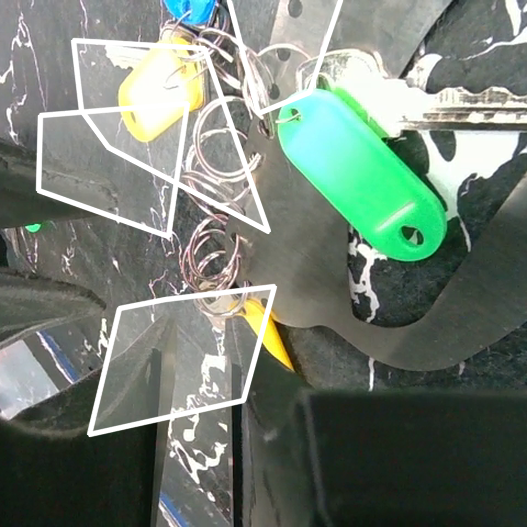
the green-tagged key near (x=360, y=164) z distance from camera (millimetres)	107
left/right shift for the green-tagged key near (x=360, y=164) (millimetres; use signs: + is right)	39
